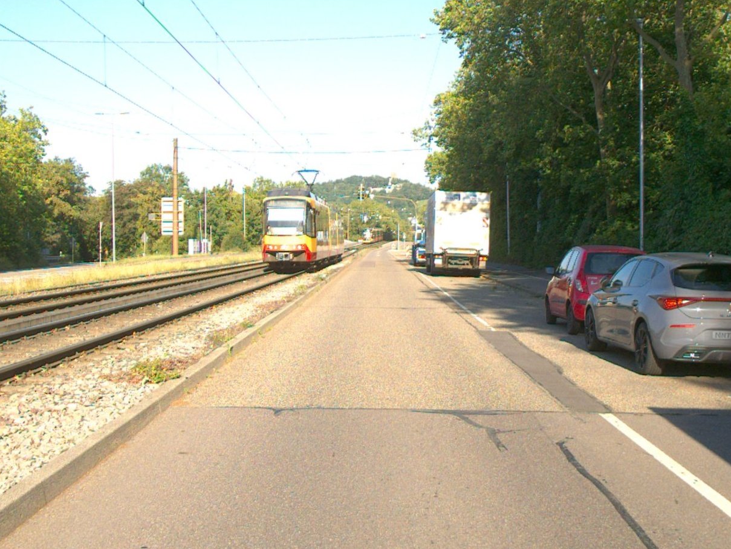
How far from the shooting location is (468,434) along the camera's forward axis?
7.85m

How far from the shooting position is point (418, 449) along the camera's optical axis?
7.35 m

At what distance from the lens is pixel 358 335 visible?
52.5 feet

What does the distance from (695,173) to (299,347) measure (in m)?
17.9

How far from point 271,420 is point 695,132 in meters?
22.9

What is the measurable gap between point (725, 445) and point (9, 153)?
68332mm

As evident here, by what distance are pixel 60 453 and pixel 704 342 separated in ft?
24.9

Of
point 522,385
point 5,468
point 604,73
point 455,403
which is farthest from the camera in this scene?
point 604,73

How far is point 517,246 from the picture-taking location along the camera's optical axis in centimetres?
6368

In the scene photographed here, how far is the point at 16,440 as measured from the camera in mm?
6971

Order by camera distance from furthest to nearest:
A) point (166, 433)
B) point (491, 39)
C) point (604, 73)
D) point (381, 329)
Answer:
point (491, 39), point (604, 73), point (381, 329), point (166, 433)

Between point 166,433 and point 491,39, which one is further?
point 491,39

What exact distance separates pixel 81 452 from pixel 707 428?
5114 millimetres

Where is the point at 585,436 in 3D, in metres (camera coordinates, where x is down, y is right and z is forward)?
(1.24, 1.77, 7.91)

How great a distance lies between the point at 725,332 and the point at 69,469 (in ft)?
26.1

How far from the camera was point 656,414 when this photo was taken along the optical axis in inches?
355

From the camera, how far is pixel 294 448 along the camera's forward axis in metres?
7.23

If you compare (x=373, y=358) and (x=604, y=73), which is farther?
(x=604, y=73)

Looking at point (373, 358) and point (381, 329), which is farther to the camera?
point (381, 329)

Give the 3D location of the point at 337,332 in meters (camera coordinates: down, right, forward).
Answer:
(0.93, -0.49, 16.56)

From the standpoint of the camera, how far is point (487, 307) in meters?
24.1

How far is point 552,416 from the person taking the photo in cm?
878

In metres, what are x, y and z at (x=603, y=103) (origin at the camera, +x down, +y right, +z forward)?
(-6.60, 9.67, 39.62)
